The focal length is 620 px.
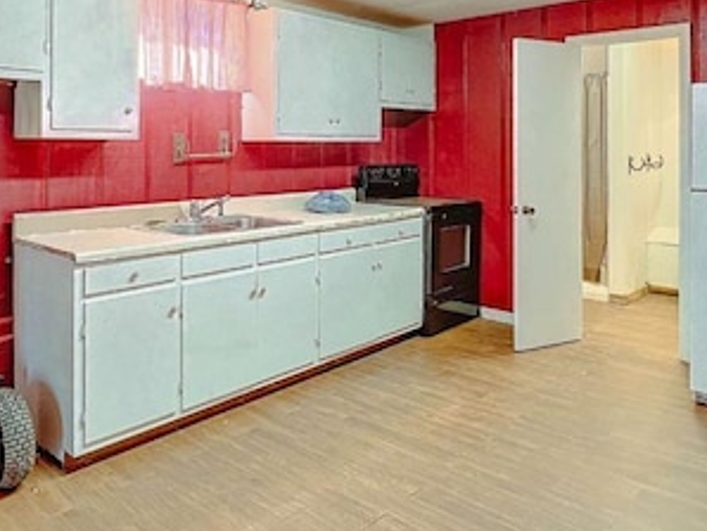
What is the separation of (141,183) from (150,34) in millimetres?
883

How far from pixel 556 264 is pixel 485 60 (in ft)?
5.63

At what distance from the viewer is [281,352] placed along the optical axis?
12.0ft

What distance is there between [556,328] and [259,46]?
2.91m

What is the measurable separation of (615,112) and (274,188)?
365 centimetres

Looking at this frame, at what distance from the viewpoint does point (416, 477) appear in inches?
117

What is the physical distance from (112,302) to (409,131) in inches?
138

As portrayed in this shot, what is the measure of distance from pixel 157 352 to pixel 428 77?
3436 mm

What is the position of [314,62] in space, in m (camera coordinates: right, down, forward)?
(-0.28, -1.42, 4.14)

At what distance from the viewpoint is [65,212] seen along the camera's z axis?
3.16m

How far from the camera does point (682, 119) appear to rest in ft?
15.6

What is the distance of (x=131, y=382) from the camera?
2.89 metres

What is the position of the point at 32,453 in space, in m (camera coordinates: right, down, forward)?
(-1.34, 0.76, 2.61)

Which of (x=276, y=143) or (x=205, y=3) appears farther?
(x=276, y=143)

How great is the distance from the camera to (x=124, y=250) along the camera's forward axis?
2.72 meters

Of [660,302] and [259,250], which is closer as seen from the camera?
[259,250]

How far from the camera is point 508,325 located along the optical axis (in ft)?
17.5

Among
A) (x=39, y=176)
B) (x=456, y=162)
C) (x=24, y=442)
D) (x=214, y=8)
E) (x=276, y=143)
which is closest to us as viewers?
(x=24, y=442)

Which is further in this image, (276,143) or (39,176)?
(276,143)

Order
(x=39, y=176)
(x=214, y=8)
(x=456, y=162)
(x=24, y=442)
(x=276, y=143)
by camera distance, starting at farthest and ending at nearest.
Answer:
(x=456, y=162) → (x=276, y=143) → (x=214, y=8) → (x=39, y=176) → (x=24, y=442)

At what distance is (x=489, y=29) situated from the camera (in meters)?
5.03

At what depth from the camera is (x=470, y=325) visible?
208 inches

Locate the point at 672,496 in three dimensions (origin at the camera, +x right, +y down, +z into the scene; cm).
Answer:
(126, 89, 299)
